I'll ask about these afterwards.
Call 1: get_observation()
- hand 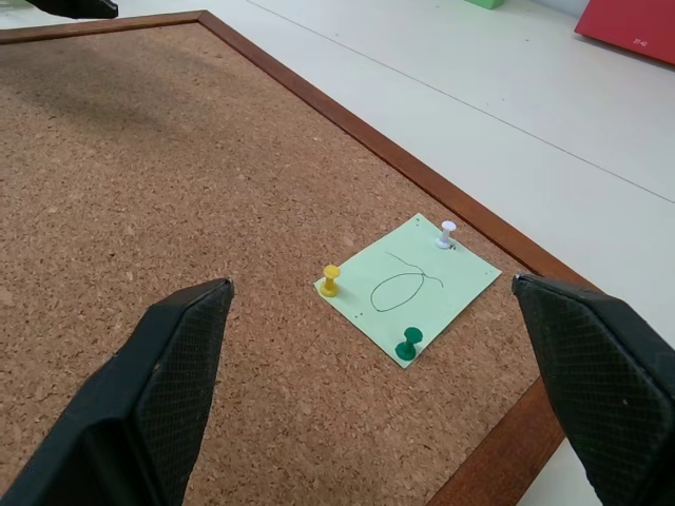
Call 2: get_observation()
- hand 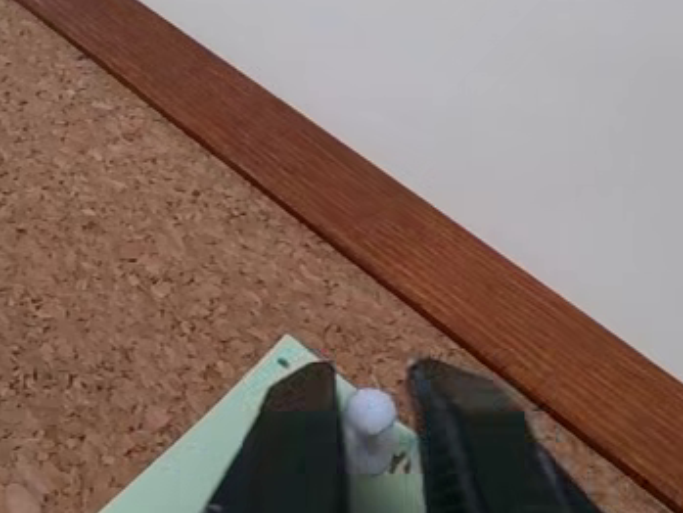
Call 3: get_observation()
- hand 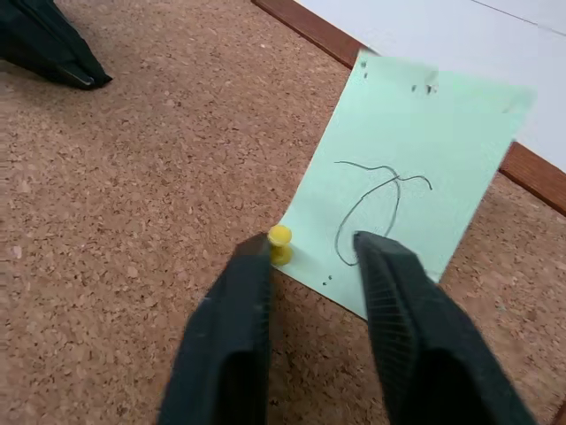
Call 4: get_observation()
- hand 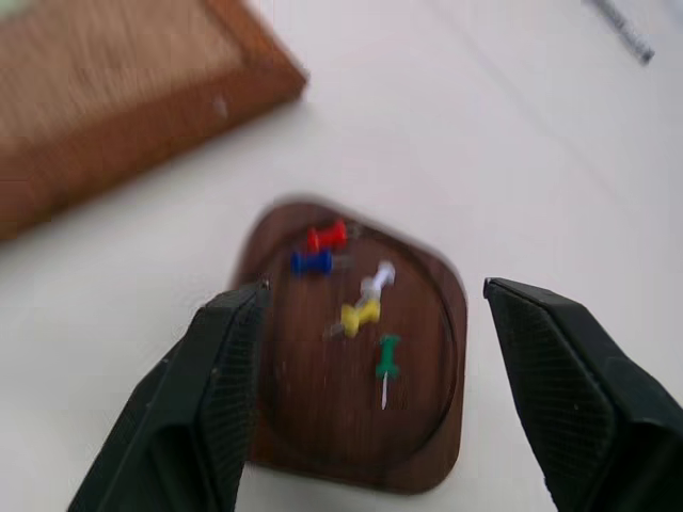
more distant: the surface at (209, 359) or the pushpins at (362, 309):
pushpins at (362, 309)
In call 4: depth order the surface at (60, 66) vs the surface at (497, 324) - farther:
surface at (60, 66)
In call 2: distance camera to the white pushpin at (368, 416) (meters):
0.096
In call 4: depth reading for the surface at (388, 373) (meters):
0.149
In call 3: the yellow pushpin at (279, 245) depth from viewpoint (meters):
0.098
